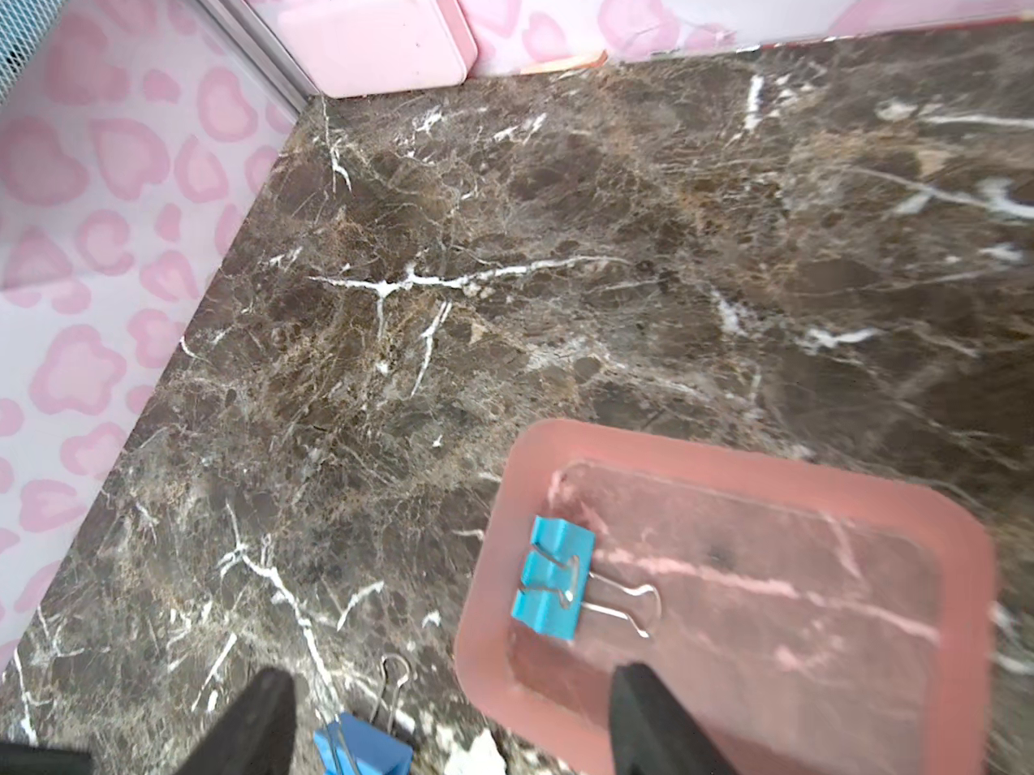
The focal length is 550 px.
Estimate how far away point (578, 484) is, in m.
0.300
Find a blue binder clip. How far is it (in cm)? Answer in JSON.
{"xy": [367, 759], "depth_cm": 28.3}
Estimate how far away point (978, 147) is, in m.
0.259
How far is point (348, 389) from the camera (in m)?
0.422
